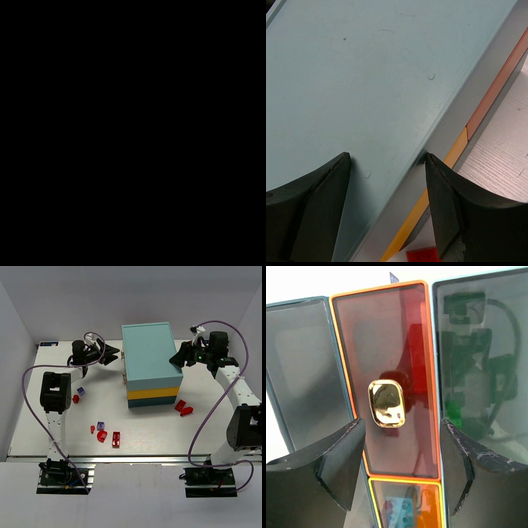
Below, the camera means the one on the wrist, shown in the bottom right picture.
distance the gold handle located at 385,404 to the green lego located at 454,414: 55 millimetres
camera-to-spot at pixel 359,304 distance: 153 millimetres
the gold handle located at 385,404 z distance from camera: 165 millimetres
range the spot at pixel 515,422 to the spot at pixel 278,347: 200 millimetres
